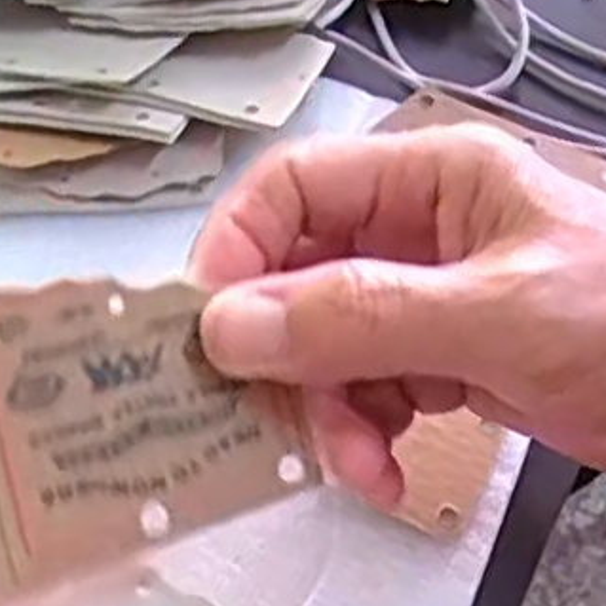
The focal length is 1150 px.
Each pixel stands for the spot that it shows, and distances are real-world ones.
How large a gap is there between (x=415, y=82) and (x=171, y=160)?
9.1 cm

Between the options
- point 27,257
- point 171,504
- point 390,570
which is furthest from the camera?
point 27,257

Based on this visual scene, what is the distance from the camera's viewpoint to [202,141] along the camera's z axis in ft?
1.285

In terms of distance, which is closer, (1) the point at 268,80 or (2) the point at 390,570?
(2) the point at 390,570

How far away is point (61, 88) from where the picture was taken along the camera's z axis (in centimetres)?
39.2

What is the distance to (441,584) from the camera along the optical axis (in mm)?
315

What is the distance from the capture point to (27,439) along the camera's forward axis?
22.3 centimetres

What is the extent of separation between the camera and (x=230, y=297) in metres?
0.236

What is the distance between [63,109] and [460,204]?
0.609ft

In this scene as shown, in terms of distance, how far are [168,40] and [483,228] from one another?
0.623 ft

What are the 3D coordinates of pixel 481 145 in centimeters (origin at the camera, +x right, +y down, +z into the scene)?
(3.9, -3.5, 24.9)

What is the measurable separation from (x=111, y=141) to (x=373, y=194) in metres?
0.154

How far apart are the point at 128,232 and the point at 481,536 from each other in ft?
0.499

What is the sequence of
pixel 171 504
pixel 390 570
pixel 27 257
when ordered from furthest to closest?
pixel 27 257 > pixel 390 570 > pixel 171 504

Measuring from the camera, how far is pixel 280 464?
244mm

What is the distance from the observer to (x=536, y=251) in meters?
0.232

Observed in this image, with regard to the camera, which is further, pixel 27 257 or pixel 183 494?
pixel 27 257

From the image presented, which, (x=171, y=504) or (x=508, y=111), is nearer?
(x=171, y=504)

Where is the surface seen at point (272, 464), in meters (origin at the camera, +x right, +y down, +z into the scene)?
(-0.006, 0.033, 0.243)

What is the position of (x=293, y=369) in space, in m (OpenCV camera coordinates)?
(-0.002, 0.013, 0.236)

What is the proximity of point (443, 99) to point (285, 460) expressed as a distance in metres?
0.193

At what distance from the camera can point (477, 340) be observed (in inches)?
8.88

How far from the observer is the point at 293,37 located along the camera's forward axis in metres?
0.409
